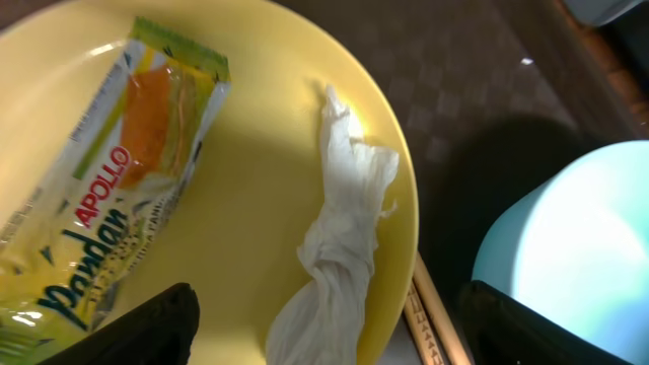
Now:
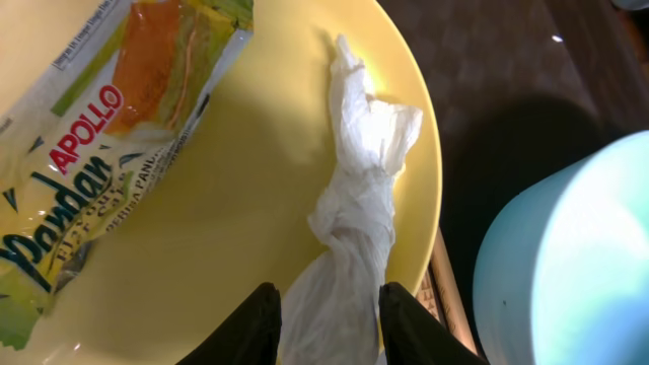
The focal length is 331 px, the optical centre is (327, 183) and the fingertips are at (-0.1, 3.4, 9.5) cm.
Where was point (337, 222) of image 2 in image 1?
[319, 255]
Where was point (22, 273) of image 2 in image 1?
[63, 317]
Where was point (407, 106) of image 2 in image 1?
[385, 149]
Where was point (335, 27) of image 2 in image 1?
[322, 77]
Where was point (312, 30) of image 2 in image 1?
[303, 80]
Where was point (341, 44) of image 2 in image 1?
[329, 93]
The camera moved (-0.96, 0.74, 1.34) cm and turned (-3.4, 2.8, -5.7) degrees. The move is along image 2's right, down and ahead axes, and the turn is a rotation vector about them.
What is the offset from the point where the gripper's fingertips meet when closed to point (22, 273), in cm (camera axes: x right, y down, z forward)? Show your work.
Match in image 1: (63, 317)
Lens distortion: small, but there's too little parallax to triangulate reliably
Depth ≈ 8.9 cm
Right of the camera = (x − centre x) × depth / focal length = (22 − 327) × 8.9 / 331 = -8.2 cm
Down from the camera = (y − centre y) × depth / focal length = (273 − 183) × 8.9 / 331 = 2.4 cm
From the fingertips = (right, down, depth) − fingertips = (-8.2, 2.4, 8.9) − (-0.1, 3.4, 9.5) = (-8.1, -1.0, -0.6) cm
Between the fingers? no
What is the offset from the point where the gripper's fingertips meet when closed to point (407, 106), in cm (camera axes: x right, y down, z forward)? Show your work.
Match in image 1: (385, 149)
Lens distortion: small
Without the rotation = (385, 149) rotated by (3.4, -2.8, 5.7) degrees = (373, 135)
Shift in x = 373 − 407 = -34 px
Pixels from centre = 373 − 327 = 46 px
Depth = (focal length × move right − pixels from centre × move ahead) / shift = (331 × (-0.96) − 46 × 1.34) / (-34) = (-317.76 − 61.64) / (-34) = -379.4 / (-34) = 11.2 cm
Right of the camera = (x − centre x) × depth / focal length = (407 − 327) × 11.2 / 331 = 2.7 cm
Down from the camera = (y − centre y) × depth / focal length = (106 − 183) × 11.2 / 331 = -2.6 cm
From the fingertips = (right, down, depth) − fingertips = (2.7, -2.6, 11.2) − (-0.1, 3.4, 9.5) = (2.8, -6.0, 1.7) cm
Between the fingers? no
